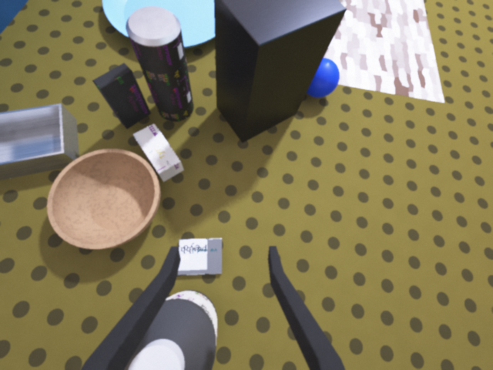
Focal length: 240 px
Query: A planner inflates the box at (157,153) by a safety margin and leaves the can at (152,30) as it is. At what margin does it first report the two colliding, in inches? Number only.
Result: 0.9
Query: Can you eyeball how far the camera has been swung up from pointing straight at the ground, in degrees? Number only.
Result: 20
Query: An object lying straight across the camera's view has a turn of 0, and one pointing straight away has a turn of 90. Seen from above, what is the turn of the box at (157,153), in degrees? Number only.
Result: 54
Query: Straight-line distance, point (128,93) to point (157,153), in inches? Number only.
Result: 3.2
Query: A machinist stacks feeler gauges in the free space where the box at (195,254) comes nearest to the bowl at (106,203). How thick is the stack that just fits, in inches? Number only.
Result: 1.6
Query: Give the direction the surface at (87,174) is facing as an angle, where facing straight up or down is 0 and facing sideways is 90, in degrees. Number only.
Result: 59
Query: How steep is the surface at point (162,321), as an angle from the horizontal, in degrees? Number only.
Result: 54
